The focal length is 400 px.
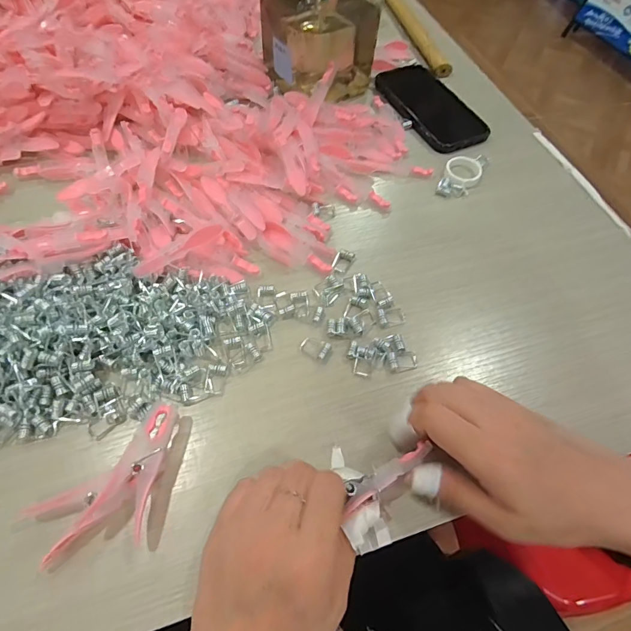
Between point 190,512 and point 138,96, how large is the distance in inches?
15.91

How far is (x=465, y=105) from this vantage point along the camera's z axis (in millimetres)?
473

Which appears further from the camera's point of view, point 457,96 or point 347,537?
point 457,96

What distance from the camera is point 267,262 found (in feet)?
1.152

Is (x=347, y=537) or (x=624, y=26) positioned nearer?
(x=347, y=537)

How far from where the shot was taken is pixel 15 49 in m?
0.399

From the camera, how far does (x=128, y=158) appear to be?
393 mm

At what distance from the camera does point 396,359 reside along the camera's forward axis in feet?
1.000

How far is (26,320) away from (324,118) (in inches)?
13.49

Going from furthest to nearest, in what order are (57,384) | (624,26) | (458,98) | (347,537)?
(624,26), (458,98), (57,384), (347,537)

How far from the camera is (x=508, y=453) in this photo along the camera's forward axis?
20.8cm

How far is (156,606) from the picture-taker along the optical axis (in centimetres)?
22.6

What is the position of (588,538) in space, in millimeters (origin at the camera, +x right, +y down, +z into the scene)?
(139, 114, 204)

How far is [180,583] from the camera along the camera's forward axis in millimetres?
233

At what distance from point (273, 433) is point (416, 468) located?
10.0 cm

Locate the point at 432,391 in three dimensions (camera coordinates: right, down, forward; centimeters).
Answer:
(7.2, 4.7, 24.8)

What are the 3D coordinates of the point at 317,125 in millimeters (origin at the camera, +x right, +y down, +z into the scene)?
(2, -209, 438)

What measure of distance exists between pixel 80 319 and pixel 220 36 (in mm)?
382

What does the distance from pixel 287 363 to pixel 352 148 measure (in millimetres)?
252

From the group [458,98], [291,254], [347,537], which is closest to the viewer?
[347,537]

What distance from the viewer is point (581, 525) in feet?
0.668

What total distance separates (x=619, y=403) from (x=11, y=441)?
43.9 cm

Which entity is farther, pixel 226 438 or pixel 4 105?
pixel 4 105
